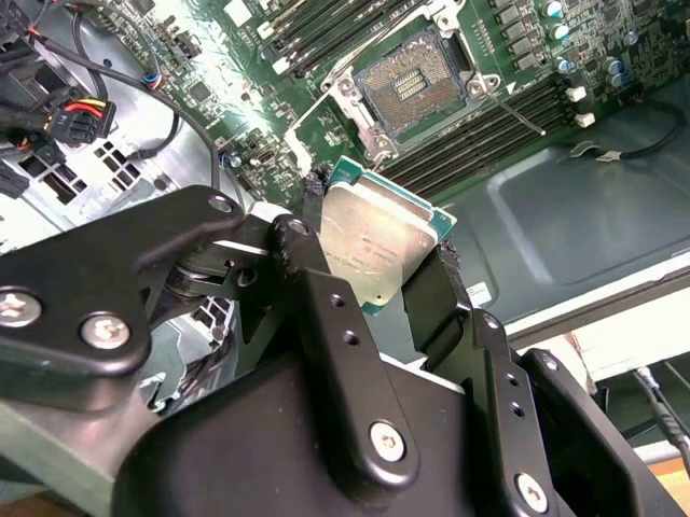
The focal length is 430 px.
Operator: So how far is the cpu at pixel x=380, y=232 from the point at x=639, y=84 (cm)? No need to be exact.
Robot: about 25 centimetres
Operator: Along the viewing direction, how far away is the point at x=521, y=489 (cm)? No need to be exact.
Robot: about 7 centimetres
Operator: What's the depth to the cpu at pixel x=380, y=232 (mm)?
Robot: about 145 millimetres
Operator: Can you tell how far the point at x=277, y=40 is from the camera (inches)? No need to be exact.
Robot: about 10 inches
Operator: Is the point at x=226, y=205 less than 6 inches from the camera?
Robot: yep
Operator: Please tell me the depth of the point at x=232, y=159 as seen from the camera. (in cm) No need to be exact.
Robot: about 31 centimetres
